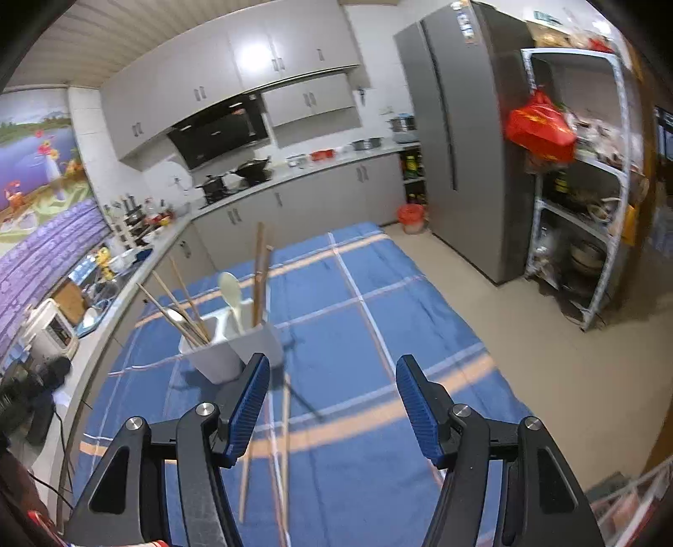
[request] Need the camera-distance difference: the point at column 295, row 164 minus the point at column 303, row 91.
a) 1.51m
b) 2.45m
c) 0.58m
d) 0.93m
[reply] c
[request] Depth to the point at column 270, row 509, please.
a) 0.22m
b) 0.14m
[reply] a
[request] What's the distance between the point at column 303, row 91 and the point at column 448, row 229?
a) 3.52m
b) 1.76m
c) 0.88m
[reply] b
